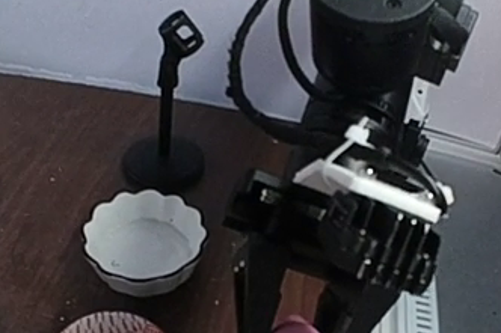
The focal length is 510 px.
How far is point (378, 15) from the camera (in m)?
0.19
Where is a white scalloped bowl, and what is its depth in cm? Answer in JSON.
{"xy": [145, 238], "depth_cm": 56.5}
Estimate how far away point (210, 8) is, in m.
0.76
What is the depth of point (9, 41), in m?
0.81
